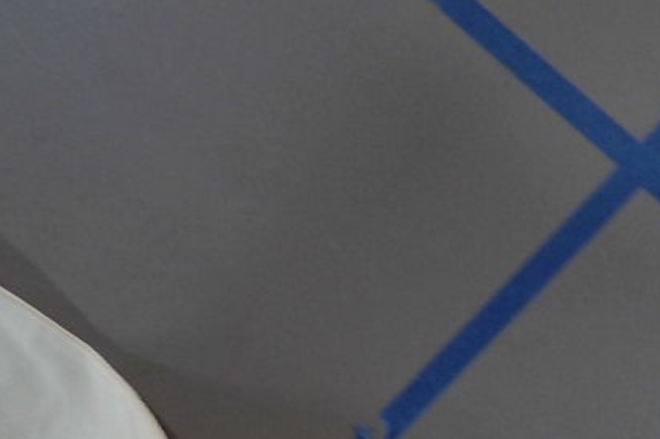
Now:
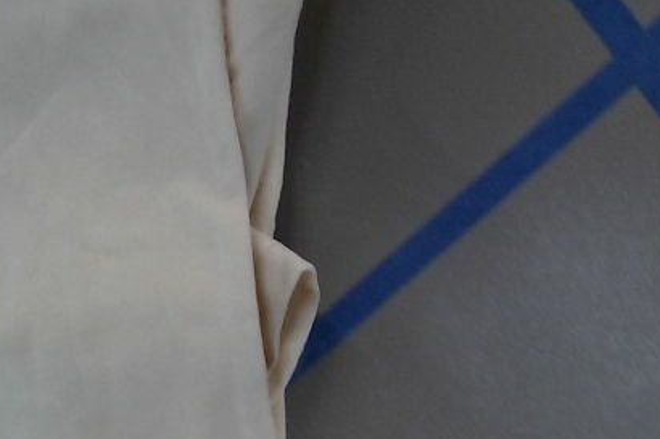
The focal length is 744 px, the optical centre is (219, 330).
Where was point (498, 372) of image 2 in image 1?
[572, 438]
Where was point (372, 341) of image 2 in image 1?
[454, 413]
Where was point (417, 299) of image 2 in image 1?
[491, 375]
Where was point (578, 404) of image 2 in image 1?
out of view
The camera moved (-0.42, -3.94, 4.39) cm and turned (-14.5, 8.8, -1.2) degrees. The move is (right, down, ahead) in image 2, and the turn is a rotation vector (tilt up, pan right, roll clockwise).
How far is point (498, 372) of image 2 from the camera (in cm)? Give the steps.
Same point in image 1: (572, 438)
Lens distortion: small
Corrected for the turn = (572, 438) rotated by (14.5, -8.8, 1.2) degrees = (438, 253)
Disparity in y = 253 - 372 = -119 px
Pixels from centre = 253 - 330 = -77 px
Depth = (focal length · move down - pixels from centre · move ahead) / disparity = (744 · (-3.94) - (-77) · 4.39) / (-119) = (-2931.36 - (-338.03)) / (-119) = -2593.33 / (-119) = 21.8 cm
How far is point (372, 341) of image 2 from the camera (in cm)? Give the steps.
Same point in image 1: (454, 413)
Lens distortion: small
Corrected for the turn = (454, 413) rotated by (14.5, -8.8, 1.2) degrees = (333, 227)
Disparity in y = 227 - 341 = -114 px
Pixels from centre = 227 - 330 = -103 px
Depth = (focal length · move down - pixels from centre · move ahead) / disparity = (744 · (-3.94) - (-103) · 4.39) / (-114) = (-2931.36 - (-452.17)) / (-114) = -2479.19 / (-114) = 21.7 cm
